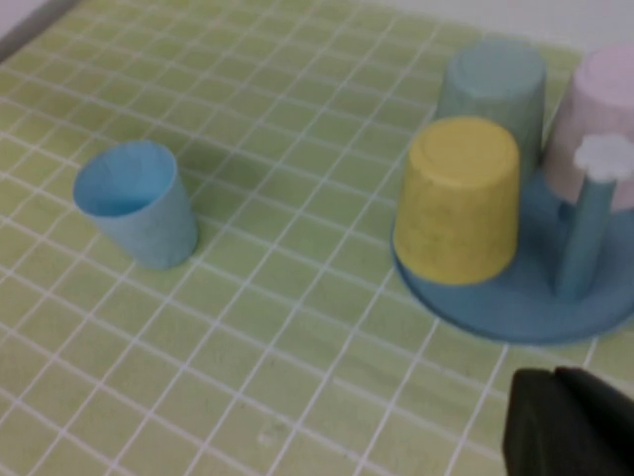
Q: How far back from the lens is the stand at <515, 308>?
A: 0.435 m.
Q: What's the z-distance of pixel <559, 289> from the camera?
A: 0.426 m.
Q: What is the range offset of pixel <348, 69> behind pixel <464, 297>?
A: 0.157 m.
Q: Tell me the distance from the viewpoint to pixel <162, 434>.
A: 0.391 m.
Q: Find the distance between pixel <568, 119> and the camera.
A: 0.378 m.
